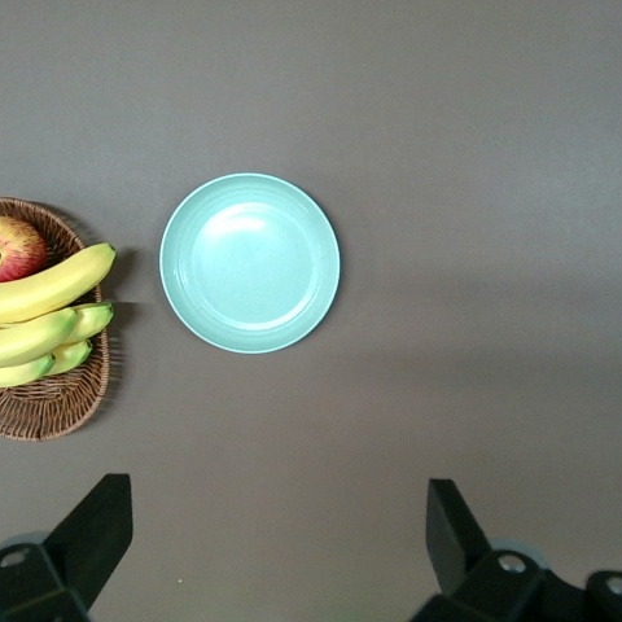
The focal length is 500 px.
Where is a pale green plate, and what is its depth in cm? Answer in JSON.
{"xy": [249, 263], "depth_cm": 57.1}
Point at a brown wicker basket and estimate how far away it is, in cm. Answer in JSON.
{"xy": [25, 408], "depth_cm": 59.9}
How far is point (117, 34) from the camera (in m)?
0.531
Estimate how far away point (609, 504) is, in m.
0.625
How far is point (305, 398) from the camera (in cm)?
60.5
